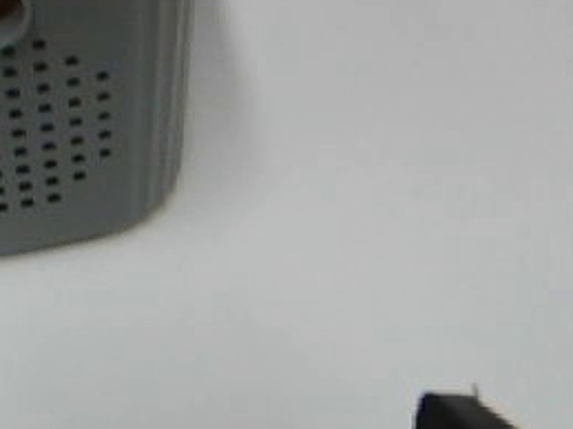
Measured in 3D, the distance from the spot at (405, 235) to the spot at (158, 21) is 15.8 cm.
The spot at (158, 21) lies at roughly 35.7 cm from the camera.
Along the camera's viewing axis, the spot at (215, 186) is 46.8 cm out.
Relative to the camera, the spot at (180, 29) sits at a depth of 37.5 cm.
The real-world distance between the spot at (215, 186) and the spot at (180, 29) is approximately 10.7 cm.
